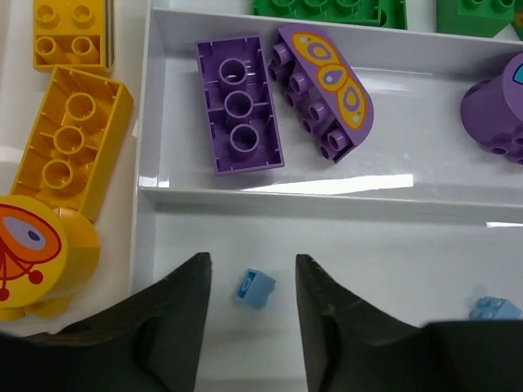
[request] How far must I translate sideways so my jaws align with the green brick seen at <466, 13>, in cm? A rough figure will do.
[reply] Right 11 cm.
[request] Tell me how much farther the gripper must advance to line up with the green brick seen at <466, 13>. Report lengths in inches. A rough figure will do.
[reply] Roughly 5 in.
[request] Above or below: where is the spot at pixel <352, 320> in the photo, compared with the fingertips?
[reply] Below.
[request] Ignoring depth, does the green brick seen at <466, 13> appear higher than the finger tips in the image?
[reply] Yep.
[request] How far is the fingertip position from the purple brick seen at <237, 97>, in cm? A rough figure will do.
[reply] Roughly 8 cm.
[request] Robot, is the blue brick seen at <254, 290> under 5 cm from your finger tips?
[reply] Yep.
